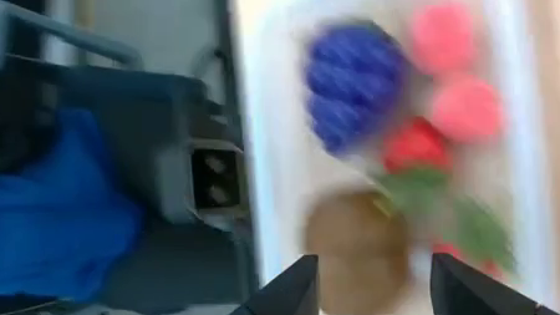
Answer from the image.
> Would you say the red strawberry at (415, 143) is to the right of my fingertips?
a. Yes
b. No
a
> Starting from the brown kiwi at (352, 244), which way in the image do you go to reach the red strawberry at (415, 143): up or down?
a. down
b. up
b
